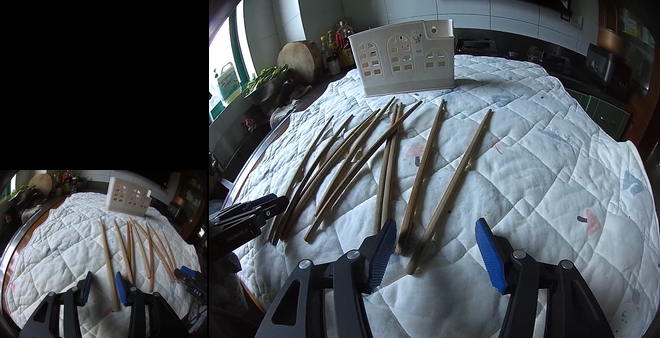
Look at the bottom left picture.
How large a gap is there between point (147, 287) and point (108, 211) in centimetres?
28.2

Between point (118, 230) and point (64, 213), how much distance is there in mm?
197

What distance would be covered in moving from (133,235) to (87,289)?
0.18 meters

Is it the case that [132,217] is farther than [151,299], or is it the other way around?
[132,217]

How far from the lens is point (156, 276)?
0.459ft

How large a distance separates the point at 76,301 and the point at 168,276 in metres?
0.20

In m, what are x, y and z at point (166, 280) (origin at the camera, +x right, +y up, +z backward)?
(0.144, -0.062, -0.134)

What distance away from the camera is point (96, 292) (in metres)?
0.11

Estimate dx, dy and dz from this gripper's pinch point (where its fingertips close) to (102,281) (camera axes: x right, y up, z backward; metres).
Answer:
(-0.003, -0.009, 0.008)

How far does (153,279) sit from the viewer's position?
13.4cm

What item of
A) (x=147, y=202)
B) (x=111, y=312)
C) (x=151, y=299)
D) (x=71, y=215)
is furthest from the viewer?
(x=147, y=202)

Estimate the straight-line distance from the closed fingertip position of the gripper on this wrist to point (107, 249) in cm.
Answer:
5.1

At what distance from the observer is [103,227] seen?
206mm

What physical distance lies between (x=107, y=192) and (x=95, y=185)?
263mm

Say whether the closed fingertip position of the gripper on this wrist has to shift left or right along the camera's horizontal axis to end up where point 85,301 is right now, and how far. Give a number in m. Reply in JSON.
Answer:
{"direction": "left", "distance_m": 0.019}

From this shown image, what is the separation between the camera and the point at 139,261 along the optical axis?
156mm

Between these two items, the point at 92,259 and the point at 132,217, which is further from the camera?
the point at 132,217

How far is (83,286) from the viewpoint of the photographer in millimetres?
80

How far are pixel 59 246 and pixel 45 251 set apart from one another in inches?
1.37

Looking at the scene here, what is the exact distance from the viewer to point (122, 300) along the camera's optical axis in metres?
0.07

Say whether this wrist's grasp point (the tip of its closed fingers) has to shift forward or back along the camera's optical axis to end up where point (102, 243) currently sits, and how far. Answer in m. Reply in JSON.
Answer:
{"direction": "forward", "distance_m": 0.040}

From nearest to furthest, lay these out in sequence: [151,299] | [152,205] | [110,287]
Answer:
[151,299]
[110,287]
[152,205]

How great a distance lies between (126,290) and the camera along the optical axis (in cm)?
7.5

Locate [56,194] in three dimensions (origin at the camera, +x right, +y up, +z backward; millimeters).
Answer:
(-459, 561, -496)

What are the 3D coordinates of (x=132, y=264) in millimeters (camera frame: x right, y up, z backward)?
(53, -21, -142)

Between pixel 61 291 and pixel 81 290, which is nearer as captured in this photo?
pixel 81 290

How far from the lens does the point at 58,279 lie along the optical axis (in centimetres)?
11.0
